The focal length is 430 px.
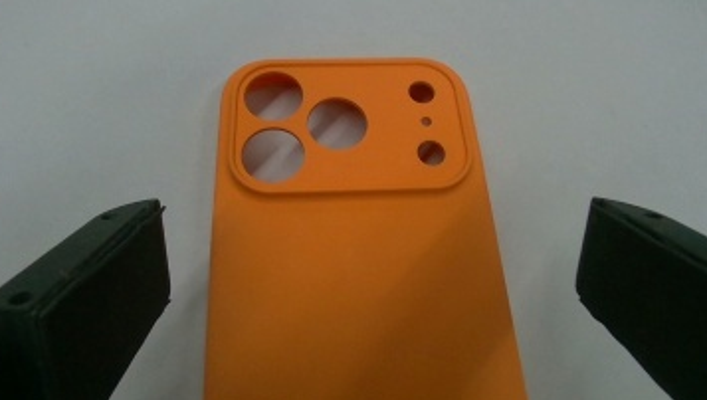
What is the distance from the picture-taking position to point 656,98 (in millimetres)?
152

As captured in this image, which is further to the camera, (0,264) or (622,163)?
(622,163)

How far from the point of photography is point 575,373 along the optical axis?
0.117 metres

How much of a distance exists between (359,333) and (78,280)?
6.4 cm

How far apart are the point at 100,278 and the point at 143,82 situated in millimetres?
92

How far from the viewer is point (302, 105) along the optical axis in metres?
0.124

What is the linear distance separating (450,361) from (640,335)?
0.130ft

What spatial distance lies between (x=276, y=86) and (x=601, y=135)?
0.106m

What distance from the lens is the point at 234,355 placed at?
0.327ft

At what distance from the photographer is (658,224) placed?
77mm

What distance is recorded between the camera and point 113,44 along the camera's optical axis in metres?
0.140

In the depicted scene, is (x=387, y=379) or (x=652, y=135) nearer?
(x=387, y=379)

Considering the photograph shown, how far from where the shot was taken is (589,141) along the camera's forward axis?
0.470ft

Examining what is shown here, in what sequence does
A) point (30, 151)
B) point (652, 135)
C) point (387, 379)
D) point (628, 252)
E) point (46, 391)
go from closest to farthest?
point (46, 391) < point (628, 252) < point (387, 379) < point (30, 151) < point (652, 135)

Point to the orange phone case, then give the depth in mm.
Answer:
[357, 248], 112 mm

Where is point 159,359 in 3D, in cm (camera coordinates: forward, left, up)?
(10.8, 5.0, -4.1)

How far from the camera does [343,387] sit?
0.328ft

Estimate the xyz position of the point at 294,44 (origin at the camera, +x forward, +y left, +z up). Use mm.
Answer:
(146, 21, 54)
